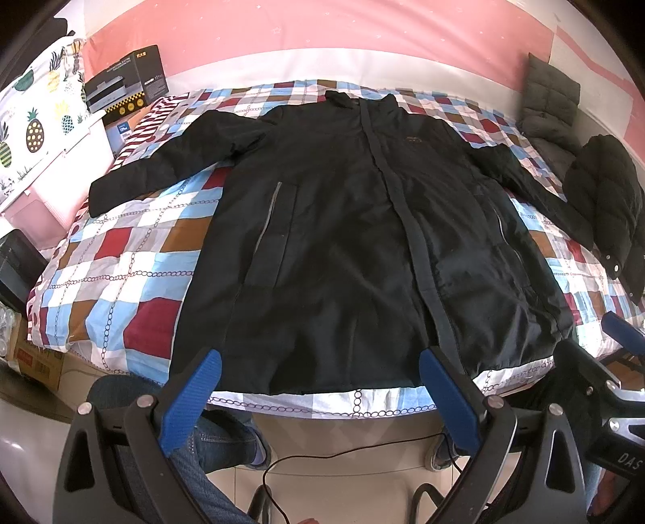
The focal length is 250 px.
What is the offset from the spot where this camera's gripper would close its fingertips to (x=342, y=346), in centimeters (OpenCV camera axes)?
(2.0, 2.3, 6.6)

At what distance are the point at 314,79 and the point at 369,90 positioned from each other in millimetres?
204

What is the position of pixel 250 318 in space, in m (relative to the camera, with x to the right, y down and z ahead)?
(-0.060, 0.037, 0.212)

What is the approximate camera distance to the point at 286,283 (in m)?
0.239

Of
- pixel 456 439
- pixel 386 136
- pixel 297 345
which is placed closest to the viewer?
pixel 456 439

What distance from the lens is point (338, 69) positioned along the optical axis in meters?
0.667

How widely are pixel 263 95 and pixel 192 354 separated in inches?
30.99

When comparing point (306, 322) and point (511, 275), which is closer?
point (306, 322)

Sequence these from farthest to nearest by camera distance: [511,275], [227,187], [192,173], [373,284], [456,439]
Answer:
[192,173] > [227,187] > [511,275] > [373,284] > [456,439]

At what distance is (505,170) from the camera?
37.1cm

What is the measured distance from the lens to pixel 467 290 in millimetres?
234

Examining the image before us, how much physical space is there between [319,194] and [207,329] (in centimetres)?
22.1

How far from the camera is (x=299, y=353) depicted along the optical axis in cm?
19.5

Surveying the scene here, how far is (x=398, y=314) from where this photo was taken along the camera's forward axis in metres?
0.213

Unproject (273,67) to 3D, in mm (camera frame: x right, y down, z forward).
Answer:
(-165, -765, 659)

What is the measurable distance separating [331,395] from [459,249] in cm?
22.2

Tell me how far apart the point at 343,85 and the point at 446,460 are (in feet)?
3.892

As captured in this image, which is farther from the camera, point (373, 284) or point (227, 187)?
point (227, 187)

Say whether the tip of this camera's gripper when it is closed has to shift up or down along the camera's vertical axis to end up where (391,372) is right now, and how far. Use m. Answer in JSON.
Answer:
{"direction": "down", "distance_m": 0.044}

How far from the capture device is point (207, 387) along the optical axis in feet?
0.298

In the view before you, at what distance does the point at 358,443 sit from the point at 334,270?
1.626 ft

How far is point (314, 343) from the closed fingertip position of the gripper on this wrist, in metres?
0.071

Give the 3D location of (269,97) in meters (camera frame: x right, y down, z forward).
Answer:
(-0.154, -0.565, 0.623)

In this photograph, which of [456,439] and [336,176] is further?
[336,176]

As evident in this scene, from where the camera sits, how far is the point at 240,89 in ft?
2.207

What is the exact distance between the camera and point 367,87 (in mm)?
722

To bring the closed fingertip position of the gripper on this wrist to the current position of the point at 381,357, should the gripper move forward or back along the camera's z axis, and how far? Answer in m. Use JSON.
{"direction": "forward", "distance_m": 0.061}
